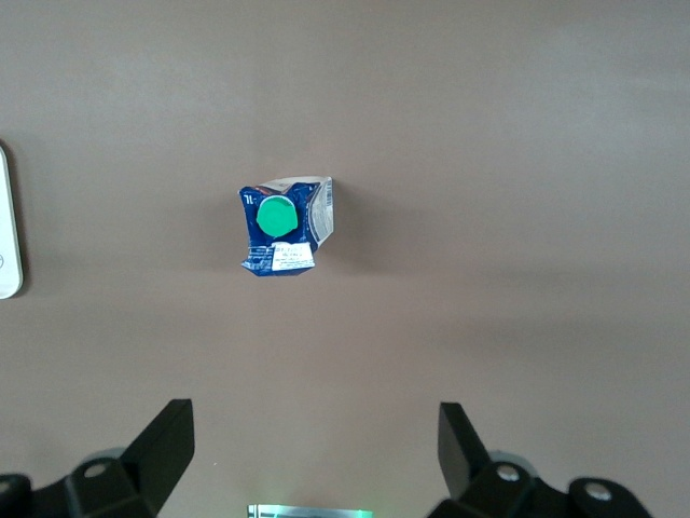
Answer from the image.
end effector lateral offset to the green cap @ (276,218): 4.6 centimeters to the left.
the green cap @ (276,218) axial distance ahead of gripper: 18.9 centimeters.
